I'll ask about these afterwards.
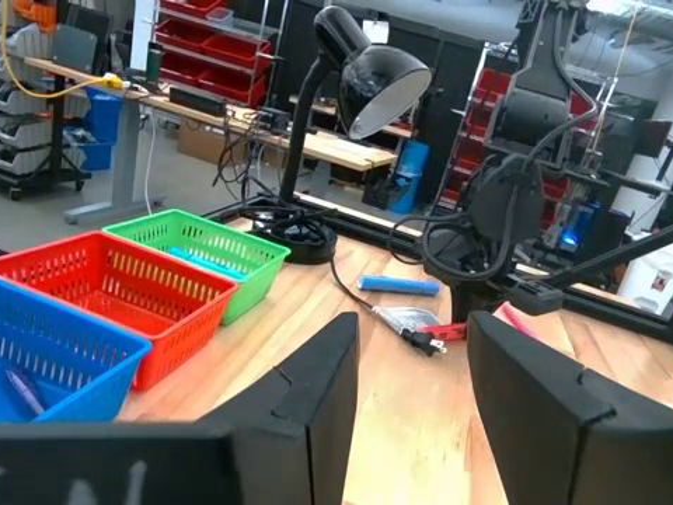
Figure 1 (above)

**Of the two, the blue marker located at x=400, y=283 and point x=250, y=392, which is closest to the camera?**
Point x=250, y=392

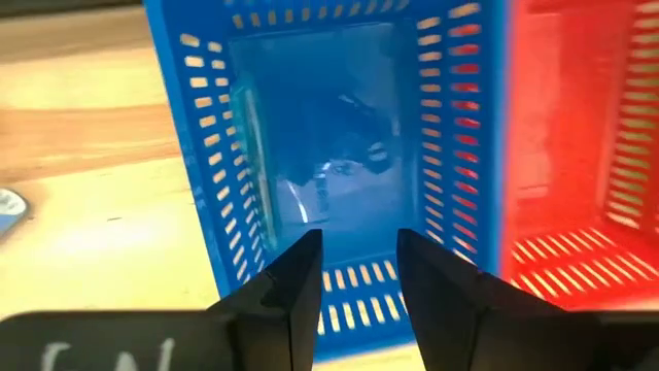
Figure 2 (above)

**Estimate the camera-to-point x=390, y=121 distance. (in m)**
0.17 m

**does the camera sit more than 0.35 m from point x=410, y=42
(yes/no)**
No

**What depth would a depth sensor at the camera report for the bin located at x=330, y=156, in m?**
0.17 m

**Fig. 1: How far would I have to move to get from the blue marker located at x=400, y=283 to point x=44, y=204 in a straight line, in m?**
2.79 m

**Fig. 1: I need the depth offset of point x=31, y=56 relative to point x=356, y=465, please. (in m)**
2.10 m

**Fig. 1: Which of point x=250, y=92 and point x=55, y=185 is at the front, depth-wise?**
Point x=55, y=185

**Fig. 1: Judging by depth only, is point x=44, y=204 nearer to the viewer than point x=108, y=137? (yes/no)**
Yes

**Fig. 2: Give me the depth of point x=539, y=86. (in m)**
0.18 m

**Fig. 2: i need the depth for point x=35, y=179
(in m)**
0.16 m

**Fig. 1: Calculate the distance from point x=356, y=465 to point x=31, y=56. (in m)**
2.85 m

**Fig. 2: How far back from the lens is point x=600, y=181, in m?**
0.20 m

